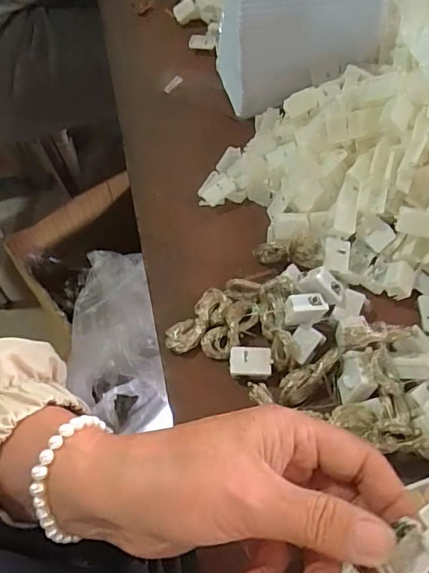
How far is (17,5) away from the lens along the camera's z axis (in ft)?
2.496

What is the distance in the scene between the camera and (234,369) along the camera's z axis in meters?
0.327

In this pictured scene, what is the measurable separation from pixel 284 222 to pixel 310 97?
11.3cm

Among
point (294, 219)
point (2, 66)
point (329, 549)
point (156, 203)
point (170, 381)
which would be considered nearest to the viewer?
point (329, 549)

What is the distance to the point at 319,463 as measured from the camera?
0.235 m

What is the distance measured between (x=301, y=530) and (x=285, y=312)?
151mm

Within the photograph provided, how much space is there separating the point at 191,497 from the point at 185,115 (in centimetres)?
38.3

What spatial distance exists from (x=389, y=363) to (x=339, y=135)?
18.1 cm

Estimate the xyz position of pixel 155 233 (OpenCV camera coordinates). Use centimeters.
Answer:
(-4.9, -4.4, 41.2)

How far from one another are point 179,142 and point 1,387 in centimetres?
28.1

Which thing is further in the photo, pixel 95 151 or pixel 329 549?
pixel 95 151

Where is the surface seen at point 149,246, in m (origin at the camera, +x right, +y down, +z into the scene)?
(-0.053, -0.033, 0.405)

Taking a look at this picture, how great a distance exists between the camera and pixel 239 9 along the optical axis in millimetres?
400

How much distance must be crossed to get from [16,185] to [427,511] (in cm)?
142.1

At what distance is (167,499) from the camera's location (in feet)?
0.693

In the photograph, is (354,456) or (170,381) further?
(170,381)

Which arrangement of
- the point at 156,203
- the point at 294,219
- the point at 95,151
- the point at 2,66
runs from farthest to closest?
the point at 95,151 > the point at 2,66 > the point at 156,203 > the point at 294,219

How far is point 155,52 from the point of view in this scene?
0.550m

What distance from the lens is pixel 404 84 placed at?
1.207ft

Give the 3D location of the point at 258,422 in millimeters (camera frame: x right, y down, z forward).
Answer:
(21, 64, 233)

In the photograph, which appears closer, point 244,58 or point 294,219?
point 294,219

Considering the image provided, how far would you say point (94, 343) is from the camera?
2.260 ft

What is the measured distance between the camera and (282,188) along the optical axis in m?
0.394
